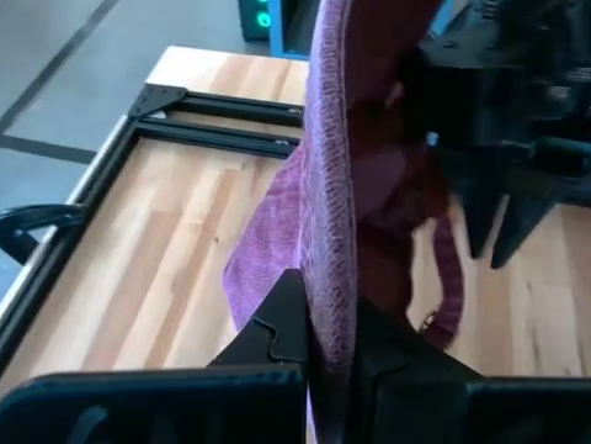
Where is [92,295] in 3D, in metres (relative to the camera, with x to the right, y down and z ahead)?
(-0.201, 0.073, 0.389)

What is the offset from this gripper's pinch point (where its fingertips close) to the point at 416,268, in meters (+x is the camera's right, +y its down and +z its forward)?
(0.112, 0.026, 0.287)

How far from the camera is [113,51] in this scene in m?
2.070

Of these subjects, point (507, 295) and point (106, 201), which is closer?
point (507, 295)

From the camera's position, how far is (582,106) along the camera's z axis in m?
0.185

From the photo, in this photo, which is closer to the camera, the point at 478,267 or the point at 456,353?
the point at 456,353

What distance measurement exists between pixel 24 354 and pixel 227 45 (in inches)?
76.66

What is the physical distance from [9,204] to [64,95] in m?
0.641

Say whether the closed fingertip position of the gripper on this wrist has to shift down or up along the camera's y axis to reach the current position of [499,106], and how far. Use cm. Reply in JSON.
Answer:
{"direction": "up", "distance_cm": 6.5}

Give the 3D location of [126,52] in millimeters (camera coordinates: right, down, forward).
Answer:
(-883, -883, 2056)

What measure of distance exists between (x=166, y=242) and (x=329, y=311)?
1.237 ft

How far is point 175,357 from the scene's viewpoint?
355mm

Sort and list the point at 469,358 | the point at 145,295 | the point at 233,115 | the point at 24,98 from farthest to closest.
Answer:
1. the point at 24,98
2. the point at 233,115
3. the point at 145,295
4. the point at 469,358

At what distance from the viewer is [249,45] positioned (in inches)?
77.55

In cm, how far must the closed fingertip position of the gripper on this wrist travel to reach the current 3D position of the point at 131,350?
31.2

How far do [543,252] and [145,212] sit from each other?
1.376ft

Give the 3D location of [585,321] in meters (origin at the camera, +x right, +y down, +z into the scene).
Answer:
(0.263, 0.090, 0.363)

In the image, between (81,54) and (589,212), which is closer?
(589,212)

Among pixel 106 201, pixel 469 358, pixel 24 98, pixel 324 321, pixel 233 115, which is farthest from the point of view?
pixel 24 98

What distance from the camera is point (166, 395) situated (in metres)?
0.034

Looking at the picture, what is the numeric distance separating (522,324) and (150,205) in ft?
1.298

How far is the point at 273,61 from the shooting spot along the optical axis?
57.8 cm

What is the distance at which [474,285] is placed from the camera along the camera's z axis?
0.384 metres

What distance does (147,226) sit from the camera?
0.431 m

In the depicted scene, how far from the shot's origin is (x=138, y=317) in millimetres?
376

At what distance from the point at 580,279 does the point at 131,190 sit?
0.480 m

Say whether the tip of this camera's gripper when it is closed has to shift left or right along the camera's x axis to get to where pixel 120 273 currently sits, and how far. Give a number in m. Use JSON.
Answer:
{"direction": "left", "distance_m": 0.187}
